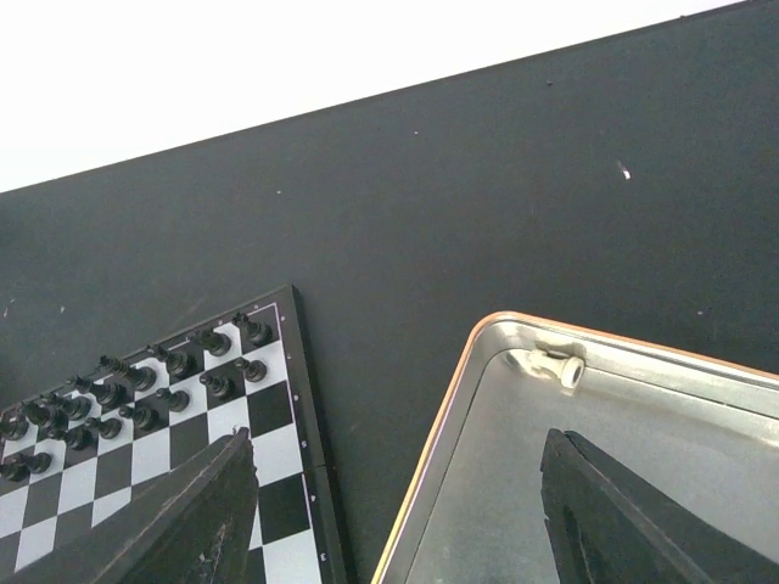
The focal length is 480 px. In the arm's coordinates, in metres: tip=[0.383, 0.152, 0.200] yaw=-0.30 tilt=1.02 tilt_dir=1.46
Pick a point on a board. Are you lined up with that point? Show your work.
Board: at (55, 505)
Where the gripper would land if lowered straight down: (505, 532)
Offset right in the picture ≈ -0.310 m
Offset up in the picture ≈ 0.022 m
Picture right, in the arm's axes = (cos(yaw), sin(yaw)) = (cos(-0.30), sin(-0.30)) = (0.955, -0.296)
Picture up, in the arm's axes = (-sin(yaw), cos(yaw)) = (0.296, 0.955)
Move = offset right * picture right + offset up * picture up = -0.310 * (0.955, -0.296) + 0.022 * (0.296, 0.955) = (-0.290, 0.113) m
Target = tip + move = (0.383, 0.152) + (-0.290, 0.113) = (0.093, 0.265) m
Length of the move = sqrt((-0.290)^2 + 0.113^2) = 0.311 m
Lined up (within 0.02 m)? 0.311 >= 0.02, so no
